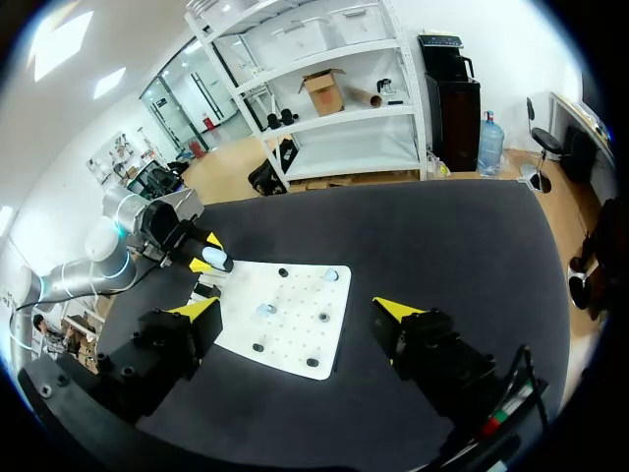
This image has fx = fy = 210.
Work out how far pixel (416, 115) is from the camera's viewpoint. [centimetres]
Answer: Approximately 95.6 cm.
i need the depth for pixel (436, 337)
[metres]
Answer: Depth: 0.061 m.
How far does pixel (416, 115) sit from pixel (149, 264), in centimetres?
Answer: Around 145.9 cm.
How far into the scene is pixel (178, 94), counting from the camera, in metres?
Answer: Looks like 2.960 m.
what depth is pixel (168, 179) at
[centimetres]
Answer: It's roughly 227.6 cm from the lens.
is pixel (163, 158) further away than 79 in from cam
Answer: yes
